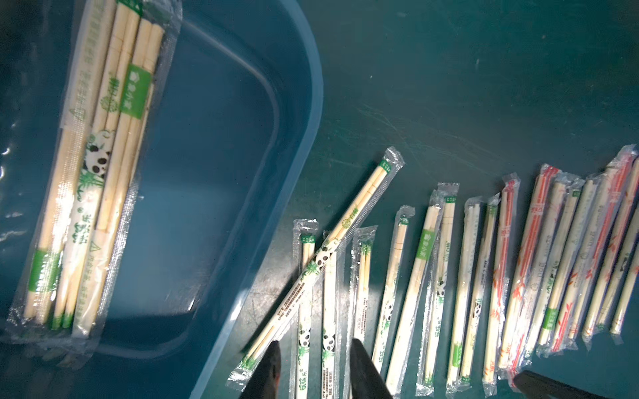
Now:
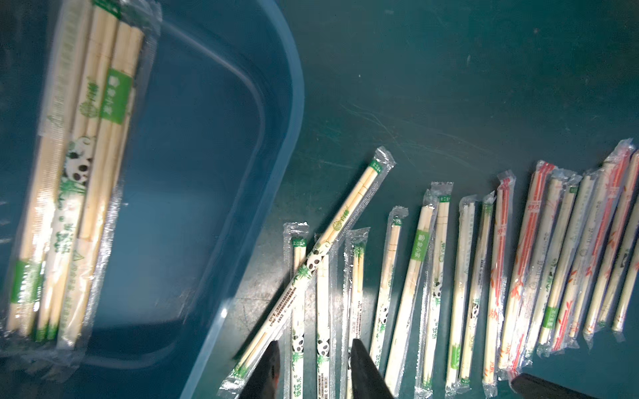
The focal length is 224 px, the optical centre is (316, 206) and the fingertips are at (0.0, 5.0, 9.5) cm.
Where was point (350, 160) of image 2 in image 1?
[360, 159]
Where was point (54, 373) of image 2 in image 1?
[69, 360]
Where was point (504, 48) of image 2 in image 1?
[512, 52]
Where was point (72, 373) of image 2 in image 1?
[86, 361]
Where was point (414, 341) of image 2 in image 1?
[417, 339]
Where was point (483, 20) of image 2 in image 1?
[493, 24]
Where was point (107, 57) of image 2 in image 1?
[128, 53]
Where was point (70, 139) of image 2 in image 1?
[90, 132]
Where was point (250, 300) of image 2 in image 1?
[259, 294]
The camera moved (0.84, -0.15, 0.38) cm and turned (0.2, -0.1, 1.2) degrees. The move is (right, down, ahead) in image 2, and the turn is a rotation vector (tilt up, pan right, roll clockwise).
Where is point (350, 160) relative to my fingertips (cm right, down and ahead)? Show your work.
Same point in image 1: (360, 159)
Lens distortion: small
Corrected for the turn = (360, 159) rotated by (-0.2, 0.1, -1.2) degrees = (359, 159)
Disparity in x = 359 - 350 = 9 px, too small to triangulate
Estimated depth ~ 18.3 cm
Right of the camera ~ 2.8 cm
Down from the camera ~ -3.5 cm
From the fingertips = (right, down, depth) - fingertips = (2.8, -3.5, 18.3) - (0.0, 5.0, 9.5) = (2.8, -8.5, 8.8) cm
Is that point where the fingertips would close? no
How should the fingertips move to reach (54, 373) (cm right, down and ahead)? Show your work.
Same point in image 1: (69, 360)
Lens distortion: small
Corrected for the turn = (69, 360) rotated by (-0.2, 0.1, -1.2) degrees = (73, 366)
Disparity in x = 73 - 54 = 19 px
Pixels from centre = 73 - 316 = -243 px
Depth = (focal length * move right - pixels from centre * move ahead) / disparity = (224 * 0.84 - (-243) * 0.38) / 19 = (188.16 - (-92.34)) / 19 = 280.5 / 19 = 14.8 cm
Right of the camera ~ -17.5 cm
Down from the camera ~ 10.4 cm
From the fingertips = (right, down, depth) - fingertips = (-17.5, 10.4, 14.8) - (0.0, 5.0, 9.5) = (-17.5, 5.4, 5.3) cm
Is that point where the fingertips would close? no
